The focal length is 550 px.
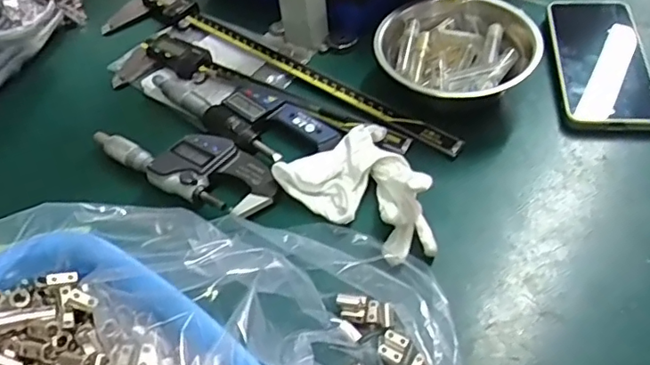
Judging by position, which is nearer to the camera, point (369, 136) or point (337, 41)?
point (369, 136)

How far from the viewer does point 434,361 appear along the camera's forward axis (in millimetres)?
298

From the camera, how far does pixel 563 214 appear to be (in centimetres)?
37.8

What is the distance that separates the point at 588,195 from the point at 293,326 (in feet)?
0.759

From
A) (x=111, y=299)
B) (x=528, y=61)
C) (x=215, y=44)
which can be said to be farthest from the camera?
(x=215, y=44)

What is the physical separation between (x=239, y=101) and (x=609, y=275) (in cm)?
30.4

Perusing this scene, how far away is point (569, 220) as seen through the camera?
37.5cm

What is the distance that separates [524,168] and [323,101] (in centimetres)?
17.3

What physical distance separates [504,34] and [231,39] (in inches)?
10.03

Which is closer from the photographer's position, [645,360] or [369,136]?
[645,360]

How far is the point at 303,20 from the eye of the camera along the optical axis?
48.9 cm

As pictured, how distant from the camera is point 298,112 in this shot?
0.453 meters

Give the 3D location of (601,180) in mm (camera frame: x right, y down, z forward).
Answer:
(199, -2, 388)

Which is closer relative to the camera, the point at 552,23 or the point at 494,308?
the point at 494,308

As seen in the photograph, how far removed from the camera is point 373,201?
0.399 m

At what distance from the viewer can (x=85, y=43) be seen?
567 millimetres

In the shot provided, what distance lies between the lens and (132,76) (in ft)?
1.703

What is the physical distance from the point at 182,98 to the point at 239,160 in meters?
0.089

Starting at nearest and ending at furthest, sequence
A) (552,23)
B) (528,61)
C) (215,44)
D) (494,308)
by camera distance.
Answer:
(494,308) → (528,61) → (552,23) → (215,44)

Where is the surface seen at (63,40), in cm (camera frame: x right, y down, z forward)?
(-26.6, -14.5, 57.8)

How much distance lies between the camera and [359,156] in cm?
39.7

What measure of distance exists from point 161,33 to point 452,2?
27.5 centimetres

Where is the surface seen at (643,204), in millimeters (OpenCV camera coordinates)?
(221, 15, 372)
